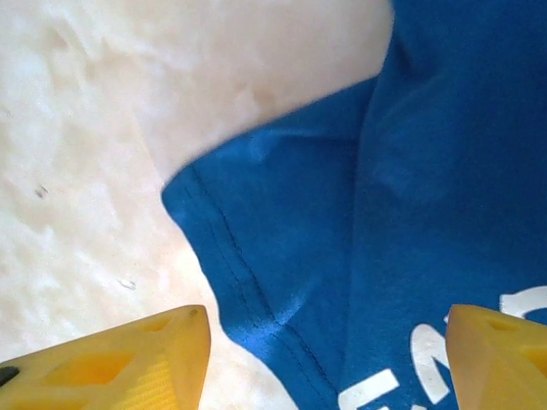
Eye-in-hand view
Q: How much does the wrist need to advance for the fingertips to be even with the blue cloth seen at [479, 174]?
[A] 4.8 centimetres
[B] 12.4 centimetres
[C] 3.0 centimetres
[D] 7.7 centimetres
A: [A]
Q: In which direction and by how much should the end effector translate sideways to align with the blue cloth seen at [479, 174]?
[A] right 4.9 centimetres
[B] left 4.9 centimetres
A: [A]
